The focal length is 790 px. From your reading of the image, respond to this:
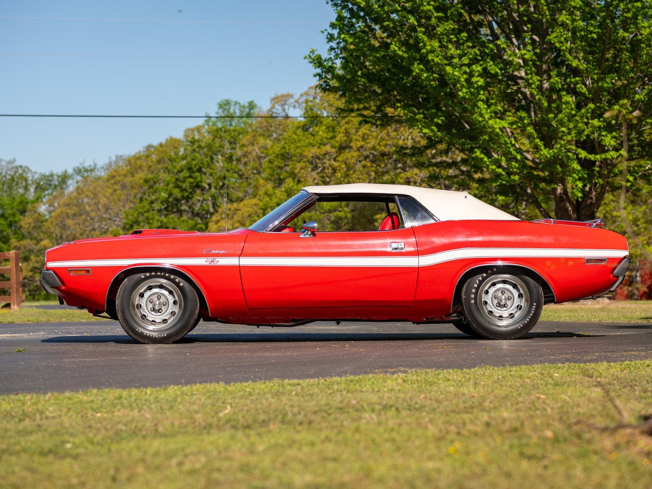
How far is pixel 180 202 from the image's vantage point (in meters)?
59.1

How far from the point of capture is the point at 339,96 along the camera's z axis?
944 inches

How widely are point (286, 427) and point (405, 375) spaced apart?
1.92m

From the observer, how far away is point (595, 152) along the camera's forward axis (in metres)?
21.3

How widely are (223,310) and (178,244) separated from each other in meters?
0.85

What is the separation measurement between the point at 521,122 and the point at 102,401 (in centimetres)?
1649

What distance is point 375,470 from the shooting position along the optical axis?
10.0 feet

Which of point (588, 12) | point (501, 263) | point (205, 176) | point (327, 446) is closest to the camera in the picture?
point (327, 446)

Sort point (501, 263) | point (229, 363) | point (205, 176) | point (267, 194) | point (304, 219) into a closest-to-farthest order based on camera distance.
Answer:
point (229, 363) → point (501, 263) → point (304, 219) → point (267, 194) → point (205, 176)

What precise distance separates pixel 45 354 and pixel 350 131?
3381 centimetres

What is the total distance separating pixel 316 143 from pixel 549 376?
134 feet

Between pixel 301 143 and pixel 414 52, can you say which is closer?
pixel 414 52

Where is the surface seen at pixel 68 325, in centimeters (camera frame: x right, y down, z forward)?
(-436, 136, 1343)

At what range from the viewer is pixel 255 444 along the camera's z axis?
3508 millimetres

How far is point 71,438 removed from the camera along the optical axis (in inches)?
148

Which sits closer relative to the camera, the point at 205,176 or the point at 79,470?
the point at 79,470

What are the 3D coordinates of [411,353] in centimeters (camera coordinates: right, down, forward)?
(80, 101, 737)

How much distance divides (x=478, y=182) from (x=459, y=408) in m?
19.7

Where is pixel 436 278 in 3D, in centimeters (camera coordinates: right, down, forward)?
(117, 36, 835)

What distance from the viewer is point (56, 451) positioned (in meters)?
3.52

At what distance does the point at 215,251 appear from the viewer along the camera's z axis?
8.31 metres

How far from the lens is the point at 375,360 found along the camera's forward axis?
6.81 metres

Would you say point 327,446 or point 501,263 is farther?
point 501,263
